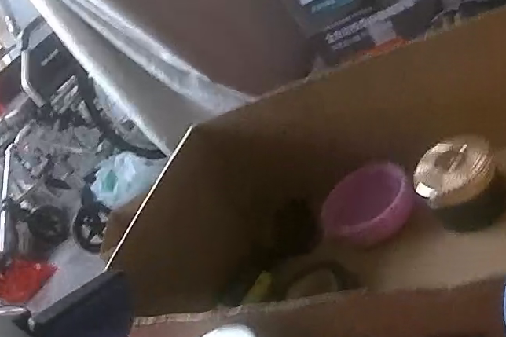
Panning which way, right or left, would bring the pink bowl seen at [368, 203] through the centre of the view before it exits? right
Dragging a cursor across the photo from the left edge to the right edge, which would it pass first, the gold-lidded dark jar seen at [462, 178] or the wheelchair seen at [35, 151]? the wheelchair
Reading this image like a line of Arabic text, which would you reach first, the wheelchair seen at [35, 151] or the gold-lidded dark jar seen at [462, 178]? the gold-lidded dark jar
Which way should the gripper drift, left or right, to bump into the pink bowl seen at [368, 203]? right
